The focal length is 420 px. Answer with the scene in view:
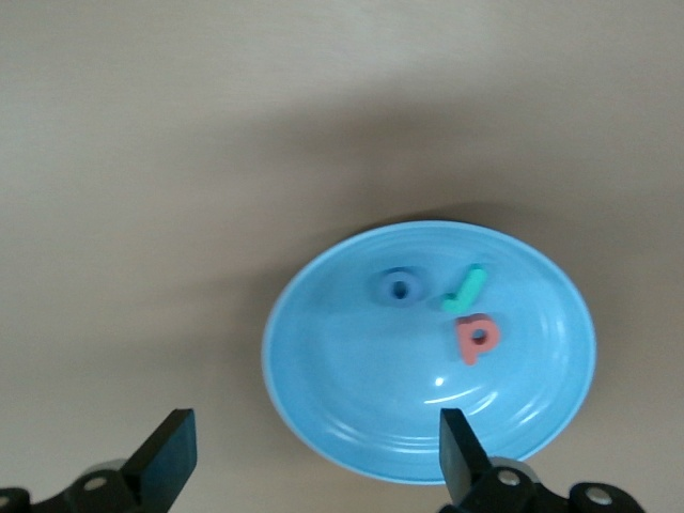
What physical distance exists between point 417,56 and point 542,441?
0.242 m

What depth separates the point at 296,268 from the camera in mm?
253

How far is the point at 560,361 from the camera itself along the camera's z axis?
0.817ft

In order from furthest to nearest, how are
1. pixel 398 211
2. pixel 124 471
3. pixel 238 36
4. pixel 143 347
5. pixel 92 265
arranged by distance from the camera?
pixel 143 347 > pixel 92 265 > pixel 398 211 > pixel 238 36 > pixel 124 471

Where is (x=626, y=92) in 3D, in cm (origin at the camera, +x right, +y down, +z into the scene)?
(13.8, -8.3, 20.2)

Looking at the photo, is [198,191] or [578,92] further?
[198,191]

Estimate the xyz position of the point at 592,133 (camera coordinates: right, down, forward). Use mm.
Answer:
(127, -66, 210)

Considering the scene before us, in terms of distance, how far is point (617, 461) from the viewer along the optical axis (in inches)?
11.87

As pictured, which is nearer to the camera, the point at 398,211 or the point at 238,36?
the point at 238,36

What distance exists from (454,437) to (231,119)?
0.606 feet

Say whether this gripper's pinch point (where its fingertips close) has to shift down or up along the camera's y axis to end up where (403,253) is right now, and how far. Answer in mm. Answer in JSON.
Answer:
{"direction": "up", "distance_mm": 66}

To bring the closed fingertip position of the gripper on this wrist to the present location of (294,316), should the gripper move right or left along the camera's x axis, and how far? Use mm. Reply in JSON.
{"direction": "left", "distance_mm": 20}

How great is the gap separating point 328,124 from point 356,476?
0.266m

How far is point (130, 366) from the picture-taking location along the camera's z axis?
0.294 metres

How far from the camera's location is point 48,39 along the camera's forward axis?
0.683ft

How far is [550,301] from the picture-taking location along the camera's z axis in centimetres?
23.5

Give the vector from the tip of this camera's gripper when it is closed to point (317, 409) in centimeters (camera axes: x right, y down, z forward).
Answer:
(-0.8, 3.8, 11.5)

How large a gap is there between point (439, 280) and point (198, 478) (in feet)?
0.858

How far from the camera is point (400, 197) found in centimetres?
23.0

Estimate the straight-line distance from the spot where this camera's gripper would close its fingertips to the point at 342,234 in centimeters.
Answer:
11.0

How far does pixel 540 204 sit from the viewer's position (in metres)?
0.227

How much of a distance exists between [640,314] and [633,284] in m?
0.023

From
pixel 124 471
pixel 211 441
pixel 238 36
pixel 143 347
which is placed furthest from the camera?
pixel 211 441

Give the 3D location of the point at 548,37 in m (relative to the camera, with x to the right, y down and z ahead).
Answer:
(0.096, -0.106, 0.194)

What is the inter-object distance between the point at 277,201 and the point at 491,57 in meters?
0.132

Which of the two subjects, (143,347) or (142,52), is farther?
(143,347)

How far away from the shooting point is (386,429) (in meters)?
0.290
